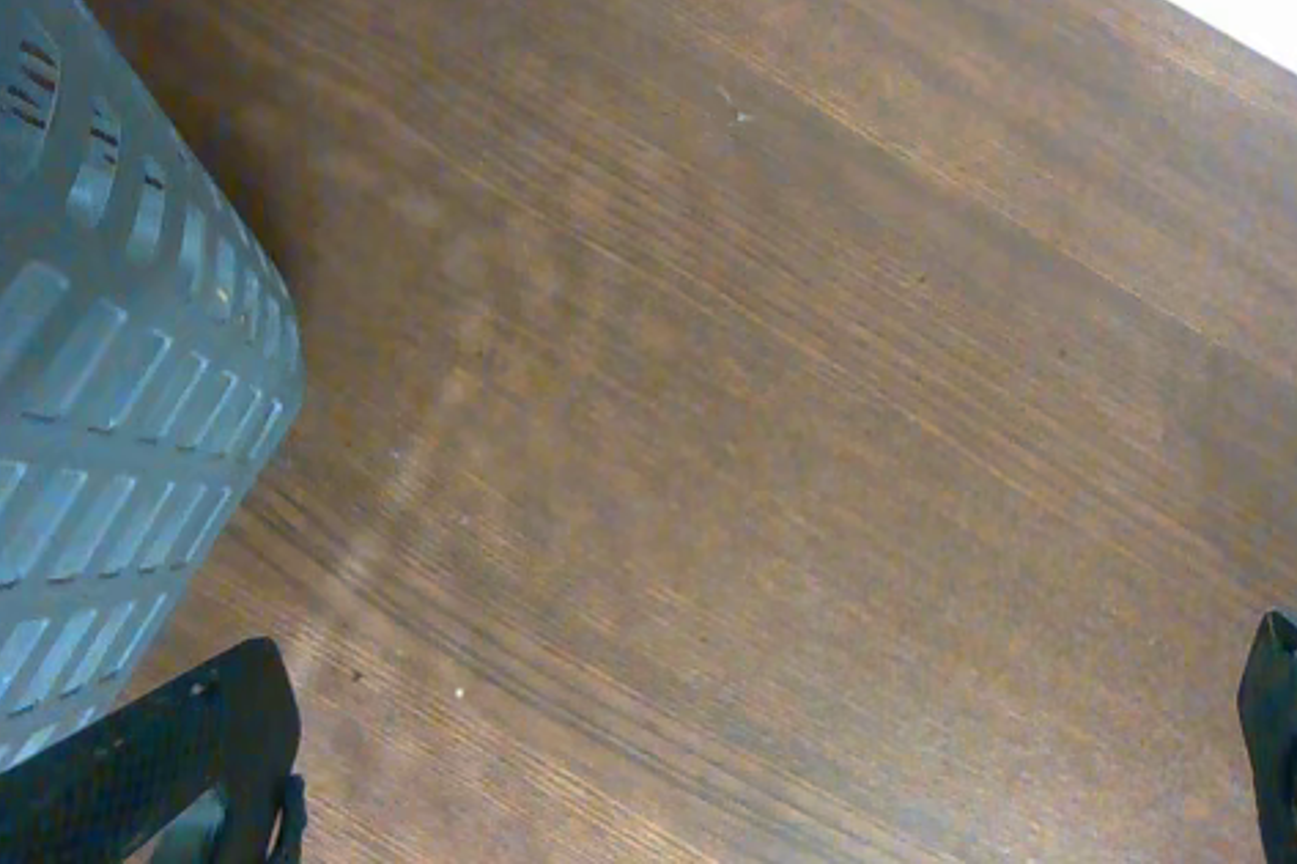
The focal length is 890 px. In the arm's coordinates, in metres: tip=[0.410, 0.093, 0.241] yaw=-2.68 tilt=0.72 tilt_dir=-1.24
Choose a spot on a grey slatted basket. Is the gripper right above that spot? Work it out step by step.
Grey slatted basket: at (83, 341)
Where the gripper would land: (666, 625)
Gap right in the picture ~ -0.126 m
Gap up in the picture ~ 0.058 m
Picture right, in the arm's axes = (cos(yaw), sin(yaw)) = (cos(-2.68), sin(-2.68)) = (-0.895, -0.445)
Picture up, in the arm's axes = (-sin(yaw), cos(yaw)) = (0.445, -0.895)
Move = gap right * picture right + gap up * picture up = -0.126 * (-0.895, -0.445) + 0.058 * (0.445, -0.895) = (0.139, 0.004) m
Target = tip + move = (0.410, 0.093) + (0.139, 0.004) = (0.549, 0.097) m
Distance to move = sqrt(0.139**2 + 0.004**2) = 0.139 m
Lined up (within 0.02 m)? 0.139 >= 0.02, so no
